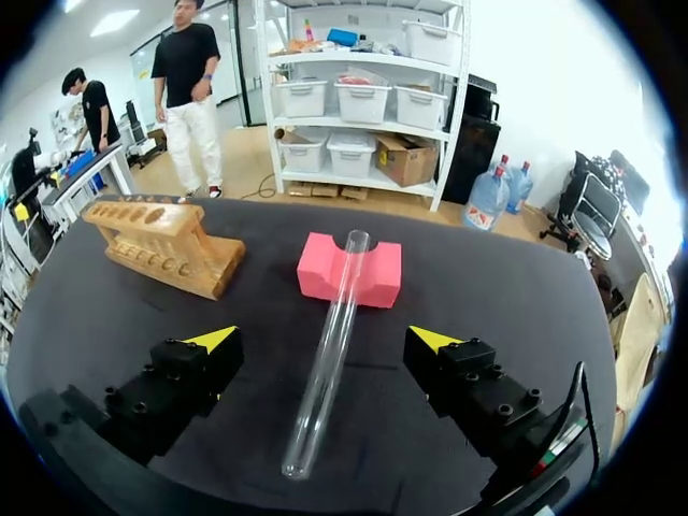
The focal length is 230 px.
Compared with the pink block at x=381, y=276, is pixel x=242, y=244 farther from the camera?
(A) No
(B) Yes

B

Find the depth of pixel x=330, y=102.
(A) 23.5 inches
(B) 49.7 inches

B

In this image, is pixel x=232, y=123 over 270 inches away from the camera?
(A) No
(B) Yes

A

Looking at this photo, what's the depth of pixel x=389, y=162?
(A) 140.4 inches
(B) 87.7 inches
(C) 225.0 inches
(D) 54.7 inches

D

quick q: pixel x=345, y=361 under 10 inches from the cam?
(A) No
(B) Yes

B

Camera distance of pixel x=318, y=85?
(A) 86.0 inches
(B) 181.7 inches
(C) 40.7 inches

C

